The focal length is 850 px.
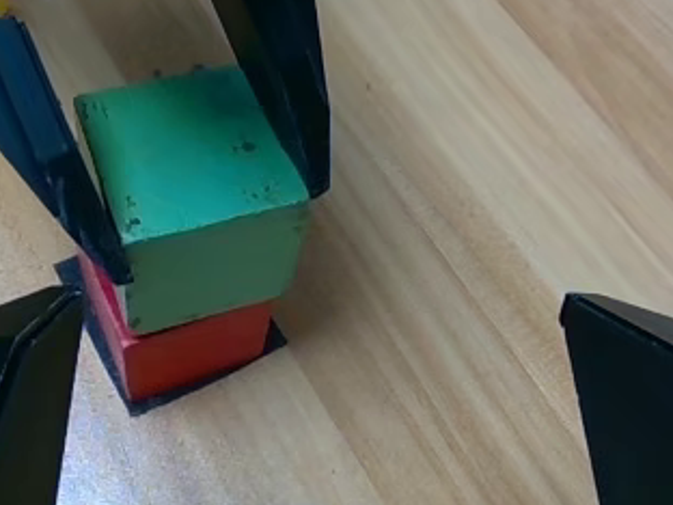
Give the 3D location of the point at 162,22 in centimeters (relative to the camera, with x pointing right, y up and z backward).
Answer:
(-6.3, 8.3, -30.5)

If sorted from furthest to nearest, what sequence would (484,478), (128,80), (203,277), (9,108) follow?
(128,80)
(484,478)
(203,277)
(9,108)

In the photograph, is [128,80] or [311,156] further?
[128,80]

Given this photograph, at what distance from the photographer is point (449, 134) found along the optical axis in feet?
0.970

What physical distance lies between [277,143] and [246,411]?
0.279 feet

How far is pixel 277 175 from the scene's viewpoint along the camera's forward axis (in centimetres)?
18.5

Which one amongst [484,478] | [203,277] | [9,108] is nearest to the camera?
[9,108]

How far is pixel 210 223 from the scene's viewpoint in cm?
17.6

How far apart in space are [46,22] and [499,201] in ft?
0.559

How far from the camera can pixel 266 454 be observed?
0.232 m

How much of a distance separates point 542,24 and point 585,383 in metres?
0.232

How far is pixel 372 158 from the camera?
28.7cm

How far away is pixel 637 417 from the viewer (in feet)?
0.359

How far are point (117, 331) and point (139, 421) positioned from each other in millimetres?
39

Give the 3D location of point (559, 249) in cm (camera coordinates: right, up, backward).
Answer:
(7.0, 0.1, -27.7)

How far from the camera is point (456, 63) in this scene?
312mm

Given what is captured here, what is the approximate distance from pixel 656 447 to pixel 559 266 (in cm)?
17.3

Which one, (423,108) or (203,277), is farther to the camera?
(423,108)

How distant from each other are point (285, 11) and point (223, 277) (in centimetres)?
6.0

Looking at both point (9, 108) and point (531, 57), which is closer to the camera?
point (9, 108)

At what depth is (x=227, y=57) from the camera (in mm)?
301

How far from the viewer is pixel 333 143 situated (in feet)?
0.945

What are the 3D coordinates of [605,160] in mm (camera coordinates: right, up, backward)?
(90, 31, -297)
